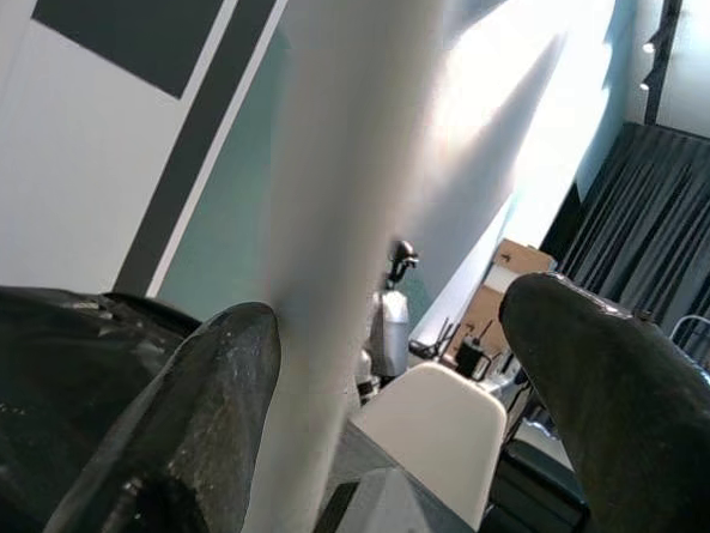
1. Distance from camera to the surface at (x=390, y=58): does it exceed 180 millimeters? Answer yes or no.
no
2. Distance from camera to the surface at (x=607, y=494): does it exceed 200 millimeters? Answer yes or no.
no
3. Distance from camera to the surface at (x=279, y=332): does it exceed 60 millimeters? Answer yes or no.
yes
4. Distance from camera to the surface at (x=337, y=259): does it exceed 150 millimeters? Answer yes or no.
no
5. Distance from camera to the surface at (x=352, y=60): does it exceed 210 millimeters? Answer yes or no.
no
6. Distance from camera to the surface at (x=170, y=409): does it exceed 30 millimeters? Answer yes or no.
yes
